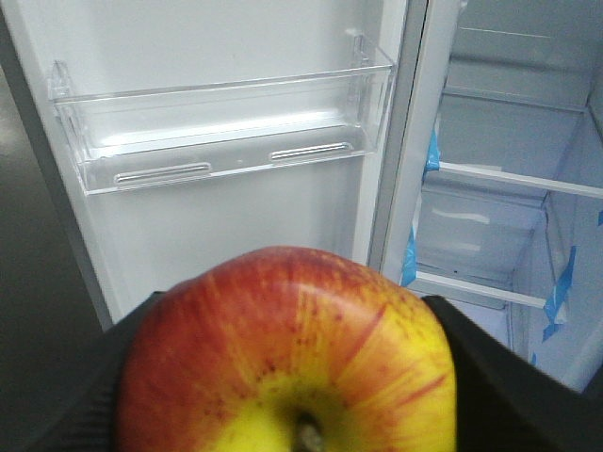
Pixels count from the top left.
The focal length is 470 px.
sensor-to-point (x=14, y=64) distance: 375mm
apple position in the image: (x=283, y=321)
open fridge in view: yes
